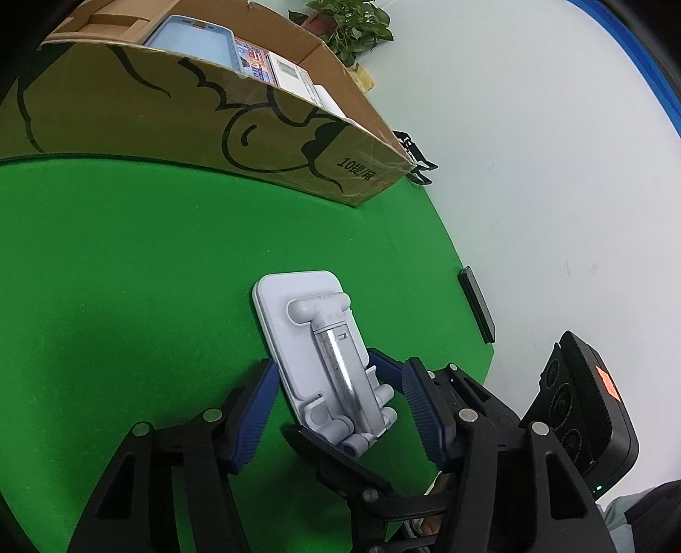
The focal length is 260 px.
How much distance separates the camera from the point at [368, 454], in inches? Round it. approximately 6in
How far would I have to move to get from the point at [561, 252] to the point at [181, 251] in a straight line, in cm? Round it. approximately 67cm
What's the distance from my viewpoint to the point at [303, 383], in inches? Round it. approximately 5in
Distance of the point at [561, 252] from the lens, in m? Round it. approximately 0.43m
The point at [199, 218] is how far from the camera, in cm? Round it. approximately 12cm
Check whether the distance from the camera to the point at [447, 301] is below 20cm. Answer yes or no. no
